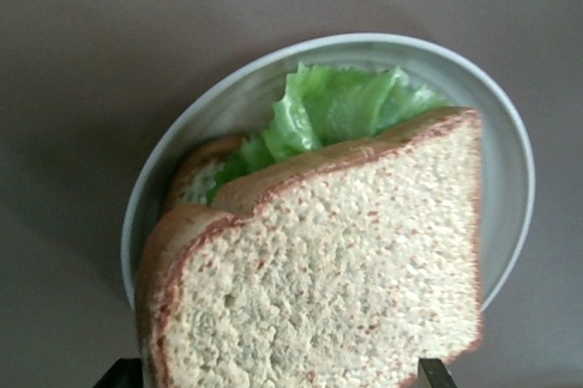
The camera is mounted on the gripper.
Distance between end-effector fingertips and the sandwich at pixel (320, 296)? 1.3 in in a straight line.
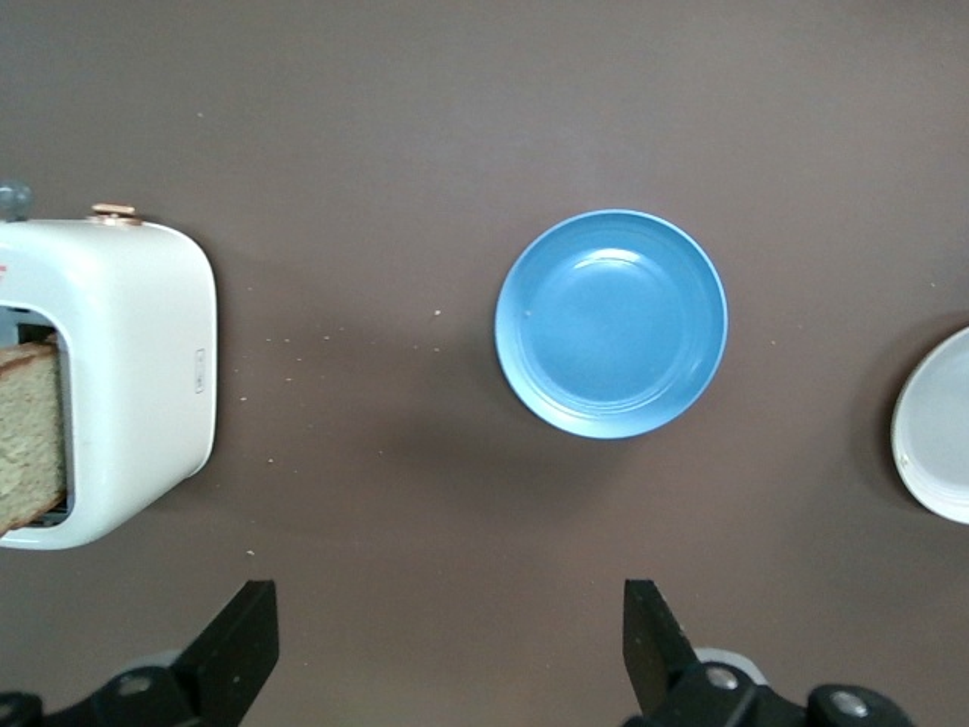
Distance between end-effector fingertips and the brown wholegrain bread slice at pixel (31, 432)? 13.5 in in a straight line.
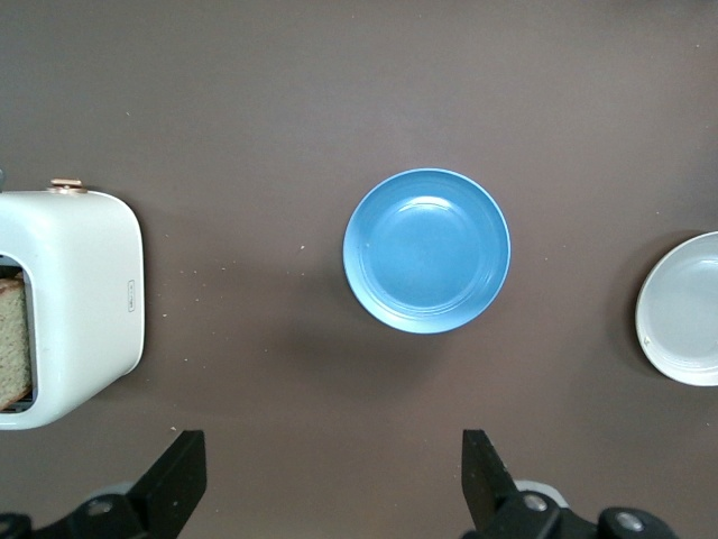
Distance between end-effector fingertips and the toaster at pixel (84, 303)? 14.5 in in a straight line.
